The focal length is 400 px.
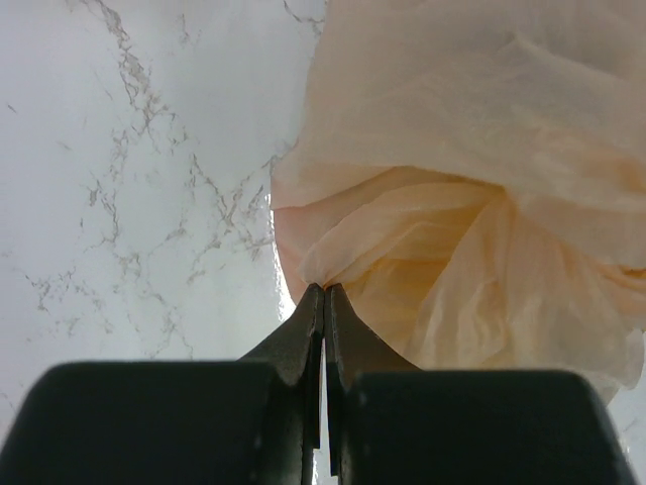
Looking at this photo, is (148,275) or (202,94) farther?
(148,275)

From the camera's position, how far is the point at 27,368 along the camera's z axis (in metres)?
0.313

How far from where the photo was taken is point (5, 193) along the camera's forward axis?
290 millimetres

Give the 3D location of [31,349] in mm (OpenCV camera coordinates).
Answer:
(-236, 83, 310)

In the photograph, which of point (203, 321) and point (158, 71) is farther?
point (203, 321)

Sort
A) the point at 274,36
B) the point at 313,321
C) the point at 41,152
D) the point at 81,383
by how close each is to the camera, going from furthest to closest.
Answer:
the point at 41,152 → the point at 274,36 → the point at 313,321 → the point at 81,383

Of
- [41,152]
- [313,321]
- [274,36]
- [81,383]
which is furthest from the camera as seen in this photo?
[41,152]

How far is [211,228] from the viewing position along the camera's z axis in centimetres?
28.5

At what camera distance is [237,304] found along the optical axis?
11.55 inches

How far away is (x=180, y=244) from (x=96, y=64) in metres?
0.136

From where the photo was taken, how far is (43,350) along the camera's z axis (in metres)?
0.310

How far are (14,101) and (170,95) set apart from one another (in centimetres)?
11.4

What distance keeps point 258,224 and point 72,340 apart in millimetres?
177

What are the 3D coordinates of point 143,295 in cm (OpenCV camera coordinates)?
(-13.9, 3.9, 29.7)

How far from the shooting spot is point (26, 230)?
0.294m

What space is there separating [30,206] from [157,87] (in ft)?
0.435

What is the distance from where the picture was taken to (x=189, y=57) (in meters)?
0.266

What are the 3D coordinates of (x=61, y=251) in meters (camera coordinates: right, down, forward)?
(-0.202, 0.005, 0.295)

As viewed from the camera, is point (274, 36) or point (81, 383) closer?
point (81, 383)

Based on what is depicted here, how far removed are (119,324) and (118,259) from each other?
0.052 meters

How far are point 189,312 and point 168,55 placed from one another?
0.183m

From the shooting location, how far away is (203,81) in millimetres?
268

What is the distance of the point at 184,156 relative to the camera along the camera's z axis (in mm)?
277
